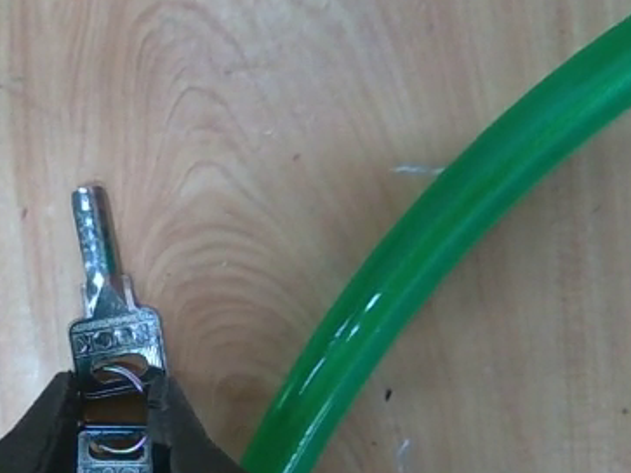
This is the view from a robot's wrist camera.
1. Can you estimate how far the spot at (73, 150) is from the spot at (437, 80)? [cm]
6.8cm
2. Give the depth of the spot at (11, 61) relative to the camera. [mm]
137mm
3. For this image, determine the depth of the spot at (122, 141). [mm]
140mm
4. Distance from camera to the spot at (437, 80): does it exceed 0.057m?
Yes
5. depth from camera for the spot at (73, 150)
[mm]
140mm
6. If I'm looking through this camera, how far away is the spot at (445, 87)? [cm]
14.2cm
